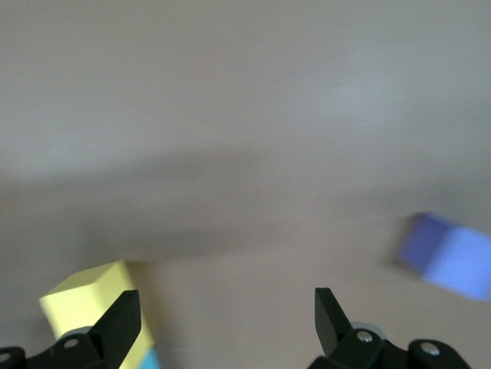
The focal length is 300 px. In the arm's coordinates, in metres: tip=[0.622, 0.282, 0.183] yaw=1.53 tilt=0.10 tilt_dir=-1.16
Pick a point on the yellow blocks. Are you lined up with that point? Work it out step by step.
Yellow blocks: pixel (92, 307)
Where the gripper would land: (251, 211)
Gap right in the image ~ -0.163 m
Gap up in the image ~ -0.088 m
Image right, in the arm's axes = (cos(yaw), sin(yaw)) = (cos(1.53), sin(1.53)) = (0.041, 0.999)
Image up, in the arm's axes = (-sin(yaw), cos(yaw)) = (-0.999, 0.041)
Move = gap right * image right + gap up * image up = -0.163 * (0.041, 0.999) + (-0.088) * (-0.999, 0.041) = (0.081, -0.166) m
Target = tip + move = (0.622, 0.282) + (0.081, -0.166) = (0.703, 0.116) m
Distance to move = sqrt(0.081**2 + (-0.166)**2) = 0.185 m
Lined up (within 0.02 m)? 0.185 >= 0.02, so no
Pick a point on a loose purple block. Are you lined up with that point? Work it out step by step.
Loose purple block: pixel (449, 253)
Where the gripper would land: (251, 211)
Gap right in the image ~ 0.192 m
Gap up in the image ~ -0.025 m
Image right, in the arm's axes = (cos(yaw), sin(yaw)) = (cos(1.53), sin(1.53)) = (0.041, 0.999)
Image up, in the arm's axes = (-sin(yaw), cos(yaw)) = (-0.999, 0.041)
Move = gap right * image right + gap up * image up = 0.192 * (0.041, 0.999) + (-0.025) * (-0.999, 0.041) = (0.033, 0.191) m
Target = tip + move = (0.622, 0.282) + (0.033, 0.191) = (0.655, 0.473) m
Distance to move = sqrt(0.033**2 + 0.191**2) = 0.194 m
Lined up (within 0.02 m)? 0.194 >= 0.02, so no
